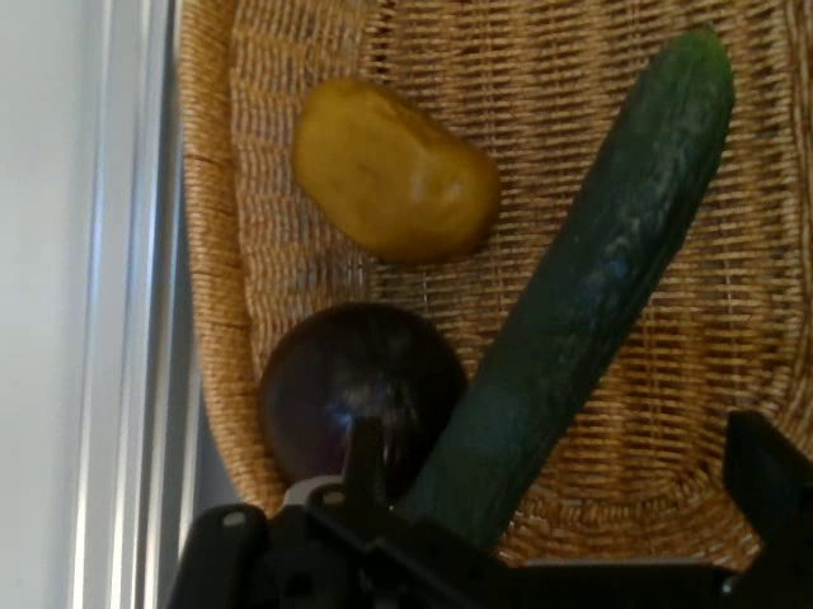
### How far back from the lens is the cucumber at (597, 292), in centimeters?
around 25.0 centimeters

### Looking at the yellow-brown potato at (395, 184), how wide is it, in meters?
around 0.057 meters

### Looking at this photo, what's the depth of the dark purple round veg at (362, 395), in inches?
around 10.7 inches

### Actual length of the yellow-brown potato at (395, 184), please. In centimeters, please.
around 8.8 centimeters

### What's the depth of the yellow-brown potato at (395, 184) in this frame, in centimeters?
around 29.3 centimeters

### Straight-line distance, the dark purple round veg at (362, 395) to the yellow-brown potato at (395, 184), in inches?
around 3.2 inches

